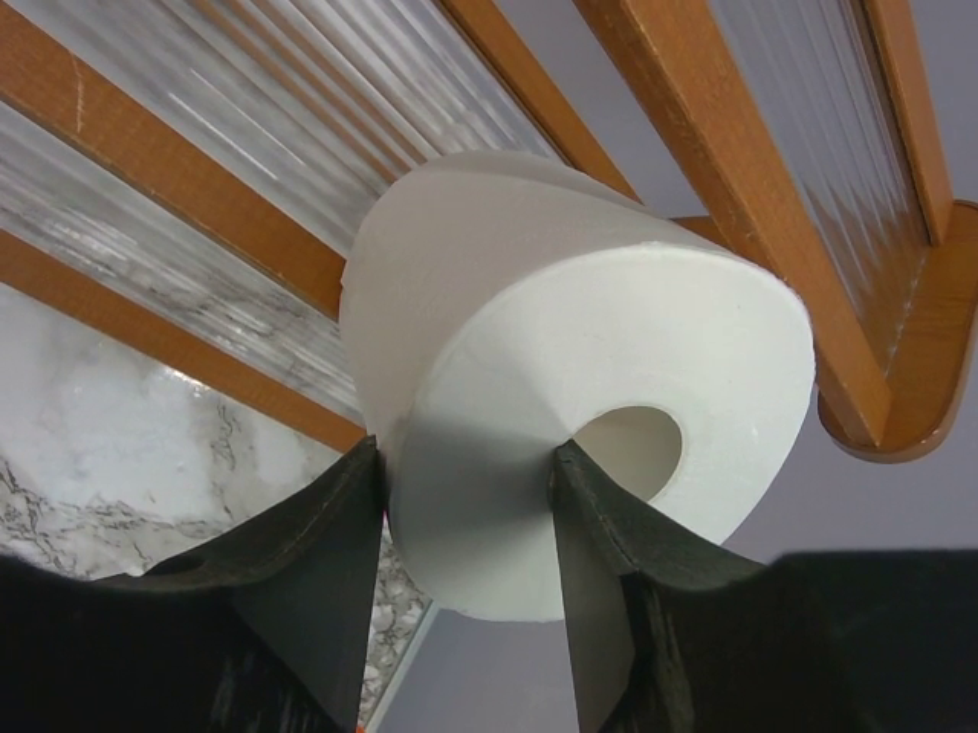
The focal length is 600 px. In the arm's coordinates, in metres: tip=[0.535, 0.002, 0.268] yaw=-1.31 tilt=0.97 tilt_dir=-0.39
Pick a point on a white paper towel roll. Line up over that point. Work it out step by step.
White paper towel roll: pixel (612, 350)
Where the gripper would land: (468, 449)
Offset right in the picture ≈ 0.010 m
Offset up in the picture ≈ 0.026 m
Picture right, in the arm's axes = (cos(yaw), sin(yaw)) = (cos(-1.31), sin(-1.31)) = (0.258, -0.966)
Picture up, in the arm's axes = (-sin(yaw), cos(yaw)) = (0.966, 0.258)
Move = offset right · picture right + offset up · picture up = 0.010 · (0.258, -0.966) + 0.026 · (0.966, 0.258) = (0.028, -0.003) m
New position = tip + move = (0.535, 0.002) + (0.028, -0.003) = (0.563, -0.001) m
Length of the move = √(0.028² + (-0.003)²) = 0.028 m
Lined up to begin with (within 0.02 m)? 0.028 ≥ 0.02, so no
